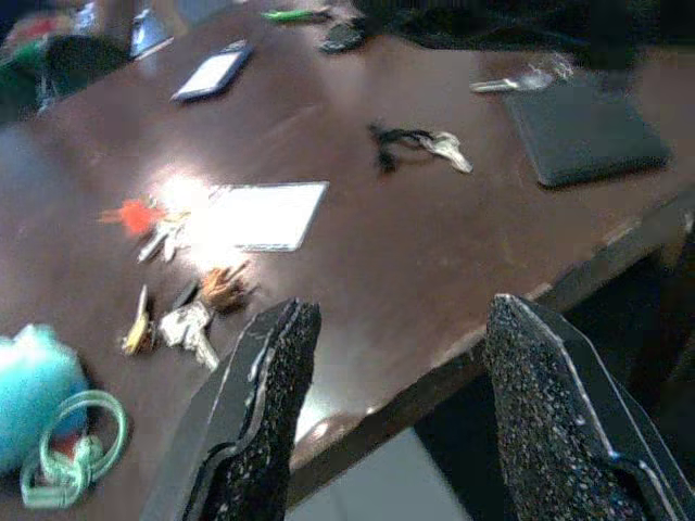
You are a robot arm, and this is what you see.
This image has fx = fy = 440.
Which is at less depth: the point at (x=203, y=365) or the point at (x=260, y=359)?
Should be the point at (x=260, y=359).
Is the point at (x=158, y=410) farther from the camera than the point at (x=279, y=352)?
Yes
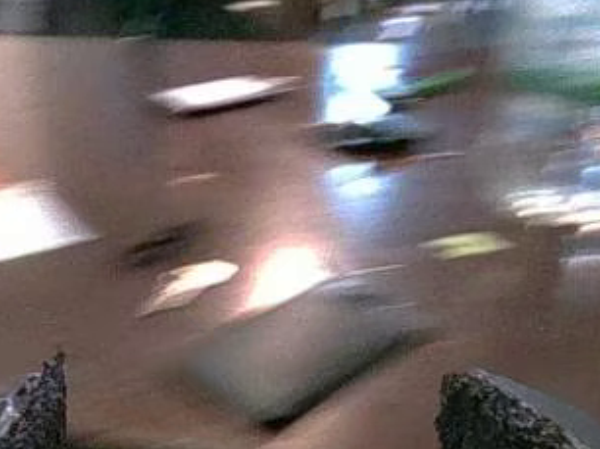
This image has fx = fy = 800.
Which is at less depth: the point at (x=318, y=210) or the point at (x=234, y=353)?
Should be the point at (x=234, y=353).
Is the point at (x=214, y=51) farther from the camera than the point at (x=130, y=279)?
Yes
